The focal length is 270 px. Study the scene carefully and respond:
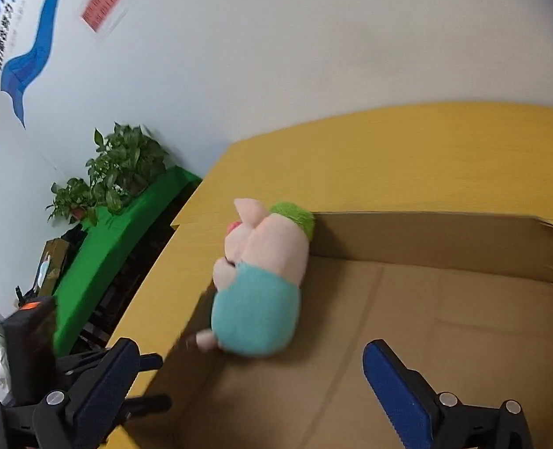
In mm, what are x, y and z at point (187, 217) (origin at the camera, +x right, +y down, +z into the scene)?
(-232, -23, 682)

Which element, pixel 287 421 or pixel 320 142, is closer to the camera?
pixel 287 421

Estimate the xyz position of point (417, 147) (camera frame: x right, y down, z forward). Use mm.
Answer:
(266, -153, 448)

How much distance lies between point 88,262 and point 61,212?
3.478 ft

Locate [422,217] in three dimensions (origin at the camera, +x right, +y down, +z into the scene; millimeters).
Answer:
(145, -12, 241)

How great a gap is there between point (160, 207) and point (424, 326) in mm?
1062

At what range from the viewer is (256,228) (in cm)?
30.2

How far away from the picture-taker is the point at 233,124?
2.813 feet

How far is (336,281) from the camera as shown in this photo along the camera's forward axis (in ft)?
1.080

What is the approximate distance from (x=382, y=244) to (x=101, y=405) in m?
0.297

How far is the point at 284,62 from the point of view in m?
0.623

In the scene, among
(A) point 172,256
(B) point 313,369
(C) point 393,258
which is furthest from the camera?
(A) point 172,256

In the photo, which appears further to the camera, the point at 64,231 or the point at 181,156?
the point at 64,231

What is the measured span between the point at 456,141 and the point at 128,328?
2.465ft

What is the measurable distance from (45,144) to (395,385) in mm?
2284

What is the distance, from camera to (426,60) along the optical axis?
1.533 ft

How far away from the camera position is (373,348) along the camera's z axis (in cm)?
9.6

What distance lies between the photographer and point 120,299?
3.327 ft

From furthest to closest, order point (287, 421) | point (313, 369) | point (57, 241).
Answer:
point (57, 241) > point (313, 369) > point (287, 421)

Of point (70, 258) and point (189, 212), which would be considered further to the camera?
point (70, 258)

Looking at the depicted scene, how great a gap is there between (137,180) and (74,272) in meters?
0.537

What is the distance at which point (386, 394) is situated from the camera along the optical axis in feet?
0.260

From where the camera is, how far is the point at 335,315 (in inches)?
11.66
